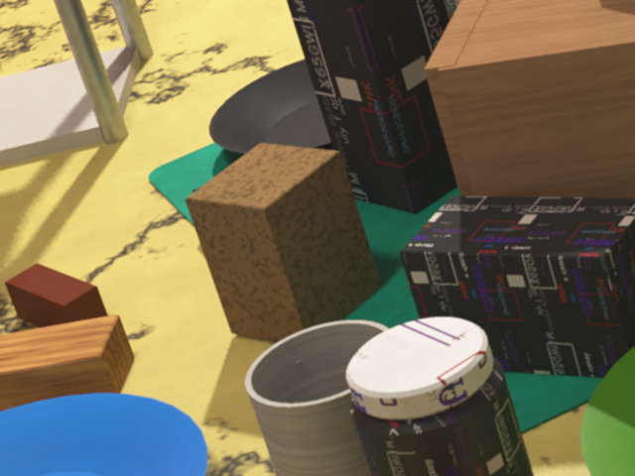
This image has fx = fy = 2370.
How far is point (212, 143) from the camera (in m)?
1.711
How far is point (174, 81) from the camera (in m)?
1.845
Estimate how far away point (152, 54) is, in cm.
190.9
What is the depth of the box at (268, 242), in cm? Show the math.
Real span ≈ 9.5 cm
Edges: (207, 262), (358, 213)
Apparent span = √((358 - 207)² + (262 - 213)²) = 159 px
Depth = focal length · real span / apparent span = 2370 · 9.5 / 159 = 141.6 cm
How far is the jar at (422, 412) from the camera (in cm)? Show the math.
Real span ≈ 7.2 cm
Edges: (358, 431), (507, 388)
Apparent span = √((507 - 358)² + (431 - 388)²) = 155 px
Depth = focal length · real span / apparent span = 2370 · 7.2 / 155 = 110.1 cm
